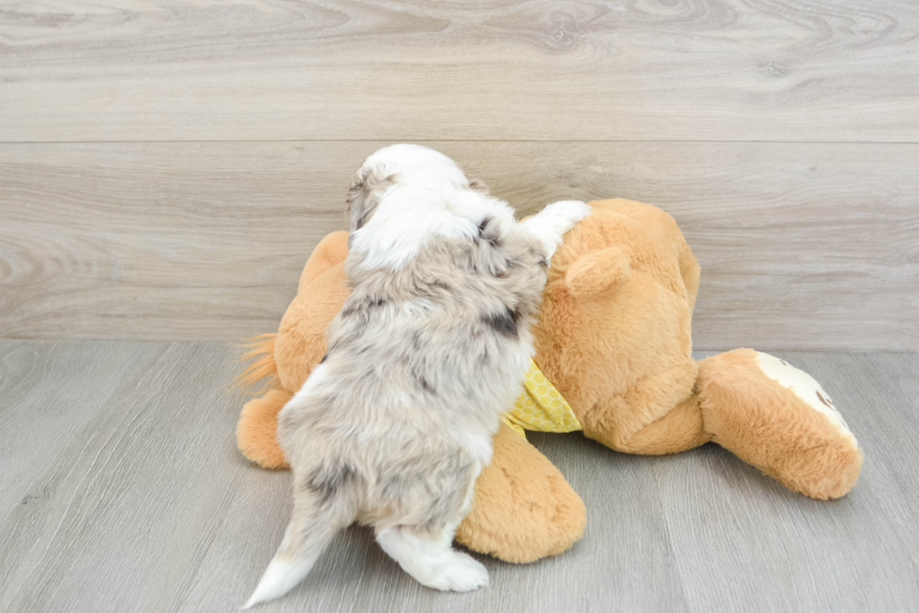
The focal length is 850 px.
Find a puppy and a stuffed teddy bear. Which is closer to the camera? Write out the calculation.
Puppy: pixel (414, 366), depth ≈ 58.5 cm
Stuffed teddy bear: pixel (594, 382), depth ≈ 67.4 cm
Compare the depths: 58.5 < 67.4
Closer: puppy
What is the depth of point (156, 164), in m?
0.828
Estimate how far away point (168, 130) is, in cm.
81.1
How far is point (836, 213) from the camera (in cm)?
79.9
